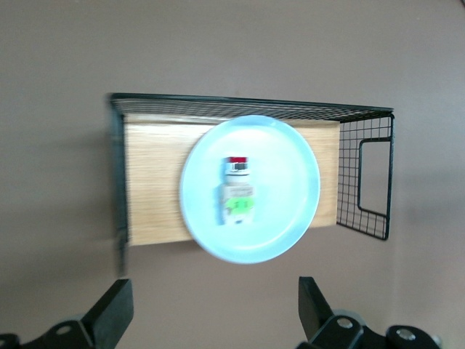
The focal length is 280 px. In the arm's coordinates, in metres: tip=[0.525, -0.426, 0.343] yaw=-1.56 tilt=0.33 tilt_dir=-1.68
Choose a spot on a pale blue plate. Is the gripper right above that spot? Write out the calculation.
Pale blue plate: at (285, 177)
Where the gripper would land: (175, 210)
Error right in the picture ≈ 0.147 m
Error up in the picture ≈ 0.033 m
Picture right, in the arm's axes = (cos(yaw), sin(yaw)) = (cos(-1.56), sin(-1.56)) = (0.011, -1.000)
Picture up, in the arm's axes = (-sin(yaw), cos(yaw)) = (1.000, 0.011)
Move = error right × picture right + error up × picture up = 0.147 × (0.011, -1.000) + 0.033 × (1.000, 0.011) = (0.035, -0.147) m
Goal = tip + move = (0.525, -0.426) + (0.035, -0.147) = (0.560, -0.573) m
Length of the move = √(0.035² + (-0.147)²) = 0.151 m
Lined up (within 0.02 m)? 0.151 ≥ 0.02, so no
